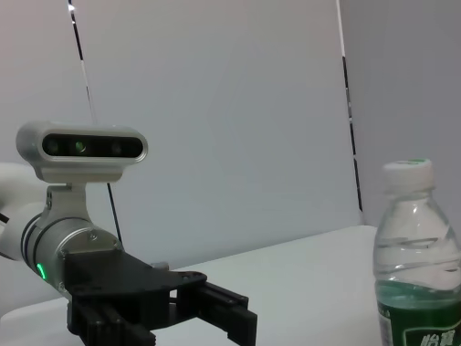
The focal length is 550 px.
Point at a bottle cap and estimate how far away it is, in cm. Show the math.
Position in the image: (409, 175)
Edges: (407, 161), (411, 191)
Size in pixels = √((411 - 407)² + (191 - 161)²) = 30 px
Physical size ≈ 2.1 cm
Distance = focal length · physical size / size in pixels = 550 · 2.1 / 30 = 38.5 cm
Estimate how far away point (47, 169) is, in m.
0.403
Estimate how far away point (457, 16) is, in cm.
64.1
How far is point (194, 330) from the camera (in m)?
0.609
